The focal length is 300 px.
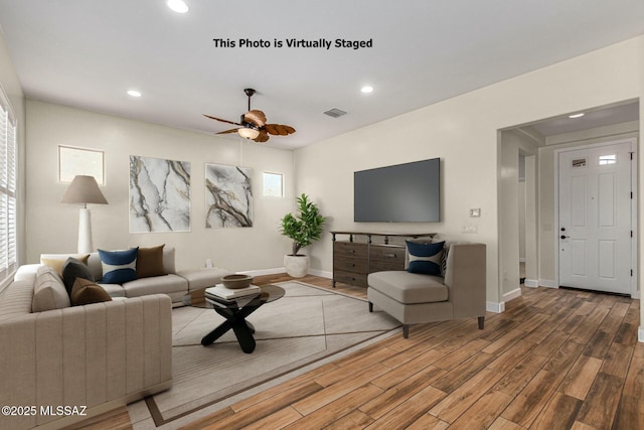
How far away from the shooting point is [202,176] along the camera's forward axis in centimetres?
551

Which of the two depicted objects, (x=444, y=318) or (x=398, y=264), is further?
(x=398, y=264)

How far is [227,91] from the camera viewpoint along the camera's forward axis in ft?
12.3

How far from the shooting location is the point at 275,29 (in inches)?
102

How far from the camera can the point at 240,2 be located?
2.24 meters

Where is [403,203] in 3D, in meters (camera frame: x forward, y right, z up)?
(4.62, 1.24, 0.17)

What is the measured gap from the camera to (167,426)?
1668 mm

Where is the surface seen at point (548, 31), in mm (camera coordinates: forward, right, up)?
(2602, 1955, 1578)

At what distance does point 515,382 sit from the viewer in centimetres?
213

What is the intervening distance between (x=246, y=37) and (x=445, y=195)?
10.2 feet

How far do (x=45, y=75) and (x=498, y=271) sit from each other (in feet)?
18.6

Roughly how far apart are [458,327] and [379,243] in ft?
6.49

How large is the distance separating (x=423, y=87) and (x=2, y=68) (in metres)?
4.20

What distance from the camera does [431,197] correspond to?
4258 millimetres

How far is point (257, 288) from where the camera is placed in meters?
2.78

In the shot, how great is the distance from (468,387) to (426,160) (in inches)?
119

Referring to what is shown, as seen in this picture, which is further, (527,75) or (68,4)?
(527,75)

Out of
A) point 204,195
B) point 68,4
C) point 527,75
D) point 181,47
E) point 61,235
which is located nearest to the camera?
point 68,4

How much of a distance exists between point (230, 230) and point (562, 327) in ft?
16.9

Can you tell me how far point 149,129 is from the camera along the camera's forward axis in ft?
16.3

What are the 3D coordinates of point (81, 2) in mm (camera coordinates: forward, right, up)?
(2232, -1782, 1570)

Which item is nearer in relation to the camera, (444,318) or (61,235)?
(444,318)

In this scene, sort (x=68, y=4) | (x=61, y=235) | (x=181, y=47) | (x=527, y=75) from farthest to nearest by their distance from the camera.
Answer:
(x=61, y=235), (x=527, y=75), (x=181, y=47), (x=68, y=4)
